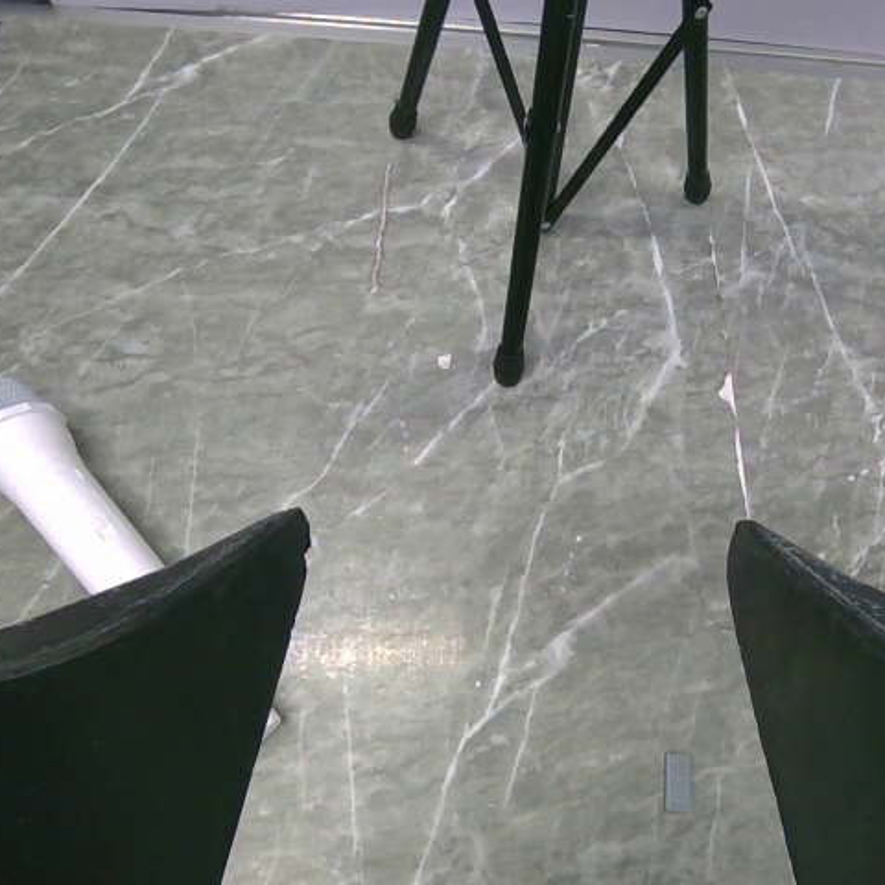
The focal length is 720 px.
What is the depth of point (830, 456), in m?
0.443
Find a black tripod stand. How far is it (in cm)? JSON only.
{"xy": [541, 124], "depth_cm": 31.6}
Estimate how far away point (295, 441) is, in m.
0.412
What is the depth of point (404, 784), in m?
0.351
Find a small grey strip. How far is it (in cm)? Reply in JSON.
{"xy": [677, 764], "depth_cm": 36.4}
